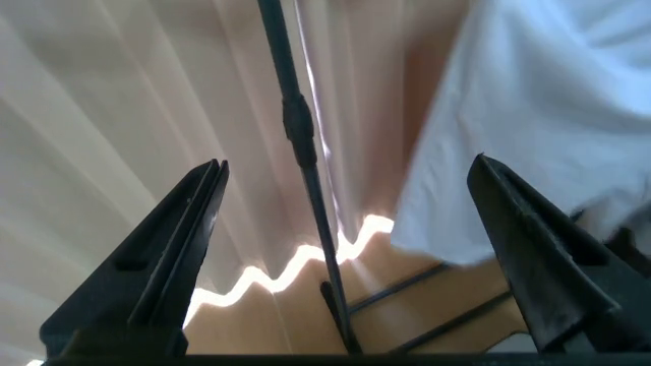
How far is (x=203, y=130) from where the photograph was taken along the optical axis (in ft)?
2.054

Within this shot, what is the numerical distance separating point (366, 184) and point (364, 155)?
0.373 feet

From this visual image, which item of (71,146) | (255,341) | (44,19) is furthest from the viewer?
(255,341)

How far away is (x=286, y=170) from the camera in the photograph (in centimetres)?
80.2

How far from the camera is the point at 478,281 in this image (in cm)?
103.7

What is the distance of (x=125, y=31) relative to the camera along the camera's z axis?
18.41 inches

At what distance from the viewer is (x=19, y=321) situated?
0.807 m

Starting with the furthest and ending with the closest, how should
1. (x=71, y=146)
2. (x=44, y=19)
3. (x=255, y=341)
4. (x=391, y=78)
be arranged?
(x=255, y=341) > (x=391, y=78) > (x=71, y=146) > (x=44, y=19)

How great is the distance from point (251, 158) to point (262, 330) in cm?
59.6

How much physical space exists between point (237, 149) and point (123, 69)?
0.844 ft

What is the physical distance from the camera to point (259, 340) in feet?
3.325

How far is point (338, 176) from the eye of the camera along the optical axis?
837mm

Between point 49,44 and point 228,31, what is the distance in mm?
242

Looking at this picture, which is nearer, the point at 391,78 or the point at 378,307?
the point at 391,78

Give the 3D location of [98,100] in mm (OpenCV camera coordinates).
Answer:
(-355, -131, 518)

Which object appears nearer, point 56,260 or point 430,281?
point 56,260

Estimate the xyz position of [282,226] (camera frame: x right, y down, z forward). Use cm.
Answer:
(-11.9, 12.5, 95.8)

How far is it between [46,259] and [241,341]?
569 millimetres

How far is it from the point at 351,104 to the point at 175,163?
0.379m

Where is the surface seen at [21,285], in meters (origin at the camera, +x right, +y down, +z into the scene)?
(-0.665, 0.226, 0.723)

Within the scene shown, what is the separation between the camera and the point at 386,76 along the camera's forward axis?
2.274 feet

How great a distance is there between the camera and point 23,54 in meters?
0.439

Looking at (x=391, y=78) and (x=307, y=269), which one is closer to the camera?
(x=391, y=78)
